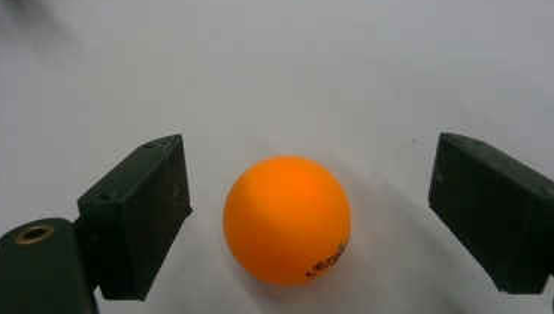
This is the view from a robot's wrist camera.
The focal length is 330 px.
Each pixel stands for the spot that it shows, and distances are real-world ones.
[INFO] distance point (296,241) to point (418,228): 52 millimetres
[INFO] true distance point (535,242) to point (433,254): 45 millimetres
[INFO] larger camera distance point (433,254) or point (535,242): Point (433,254)
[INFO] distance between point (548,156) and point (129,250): 139 millimetres
